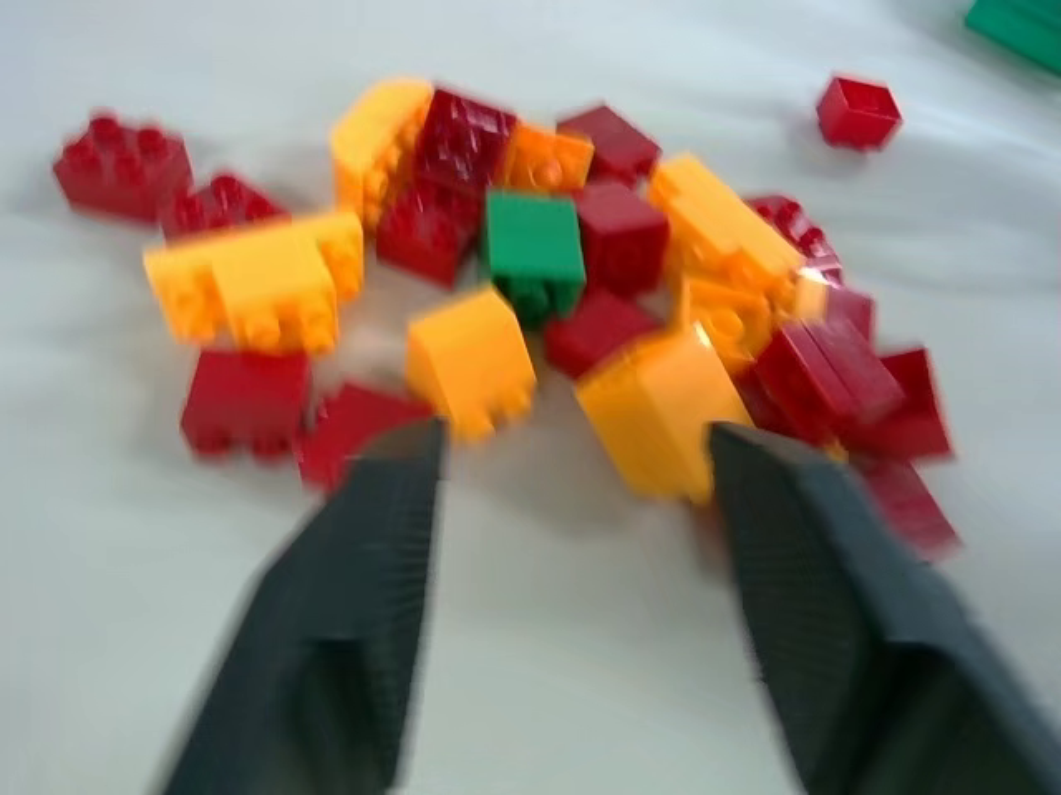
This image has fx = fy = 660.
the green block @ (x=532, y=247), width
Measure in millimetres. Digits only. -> 31
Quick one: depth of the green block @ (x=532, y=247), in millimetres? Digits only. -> 203
